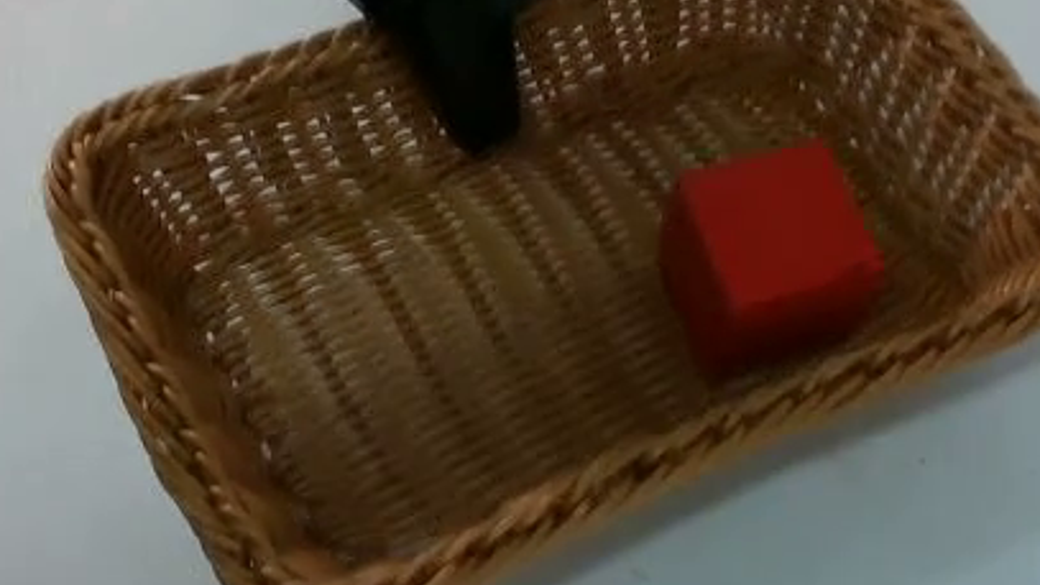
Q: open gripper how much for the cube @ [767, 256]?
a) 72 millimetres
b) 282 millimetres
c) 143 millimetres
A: a)
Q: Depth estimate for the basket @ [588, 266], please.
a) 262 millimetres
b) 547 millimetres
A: b)
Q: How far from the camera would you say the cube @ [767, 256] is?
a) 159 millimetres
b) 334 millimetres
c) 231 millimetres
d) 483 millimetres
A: d)
